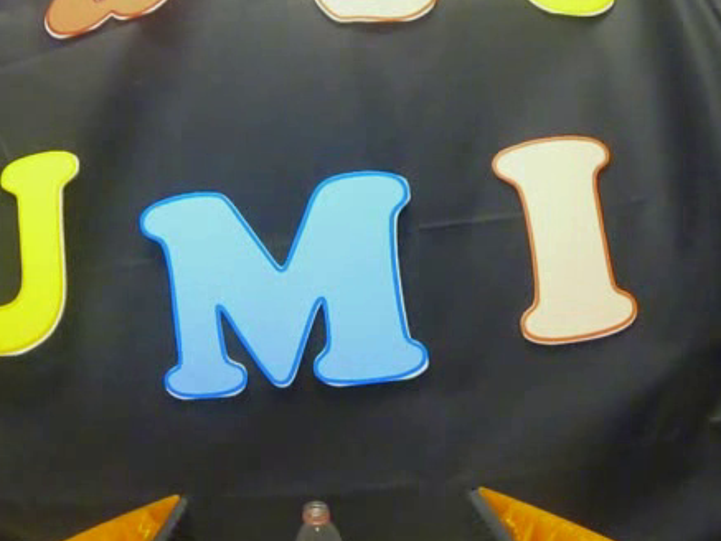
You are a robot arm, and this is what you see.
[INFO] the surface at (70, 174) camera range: 0.65 meters
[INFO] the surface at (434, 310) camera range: 0.69 meters
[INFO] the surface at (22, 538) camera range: 0.63 meters
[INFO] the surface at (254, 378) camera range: 0.68 meters
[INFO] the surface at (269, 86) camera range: 0.69 meters
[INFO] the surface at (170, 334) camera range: 0.67 meters
